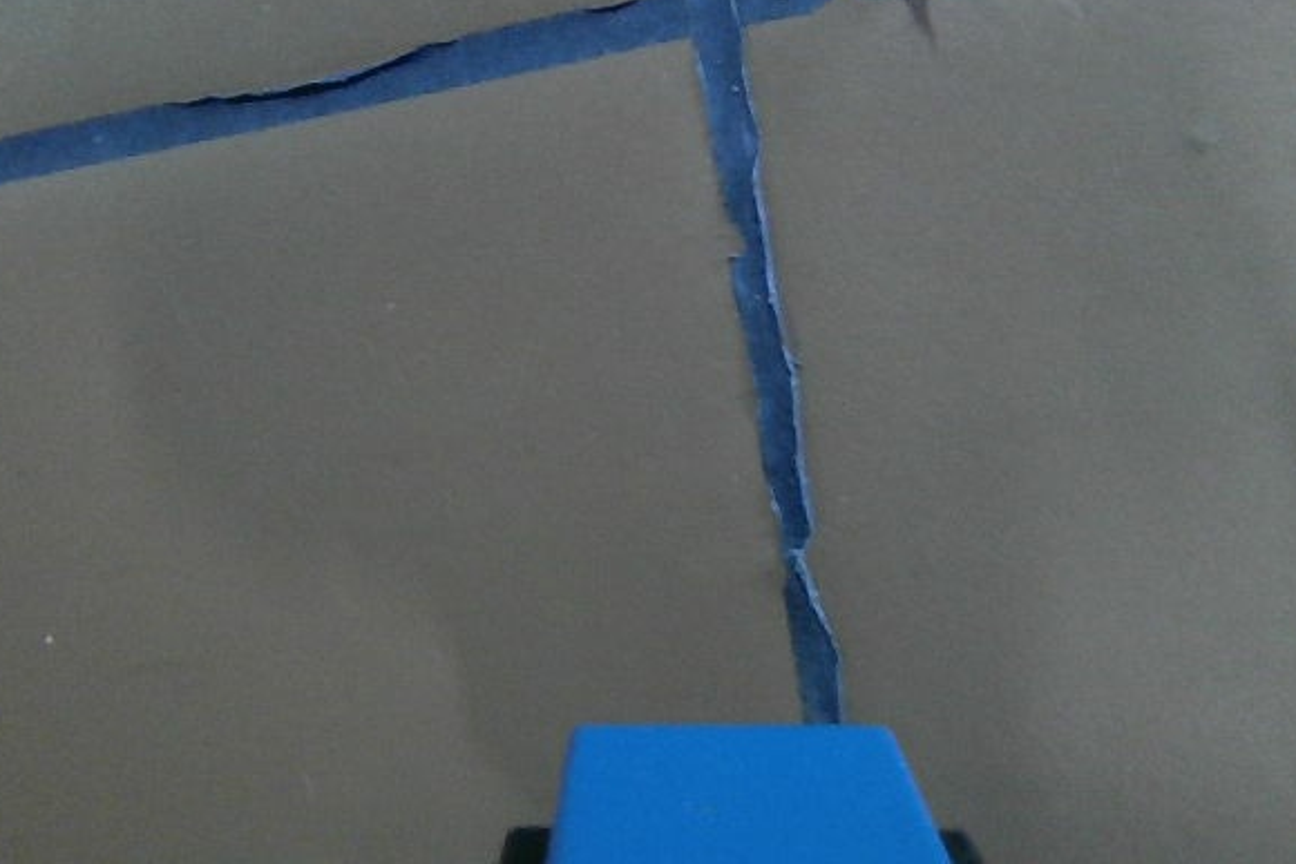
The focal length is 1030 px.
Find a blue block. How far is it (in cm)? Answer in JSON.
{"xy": [653, 795], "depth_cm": 13.0}
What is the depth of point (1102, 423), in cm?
18.6
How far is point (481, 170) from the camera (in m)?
0.21
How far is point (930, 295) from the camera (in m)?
0.19
